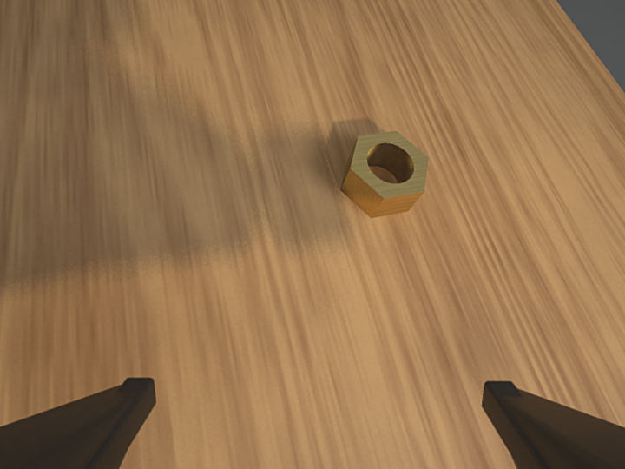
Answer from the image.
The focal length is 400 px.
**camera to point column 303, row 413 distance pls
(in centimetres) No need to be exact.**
13

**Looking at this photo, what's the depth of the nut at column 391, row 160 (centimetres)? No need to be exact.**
18

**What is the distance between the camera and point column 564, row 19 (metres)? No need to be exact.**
0.27

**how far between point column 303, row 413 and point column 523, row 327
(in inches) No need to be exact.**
4

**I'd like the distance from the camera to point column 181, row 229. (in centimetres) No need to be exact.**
15

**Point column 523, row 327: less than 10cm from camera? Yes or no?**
no

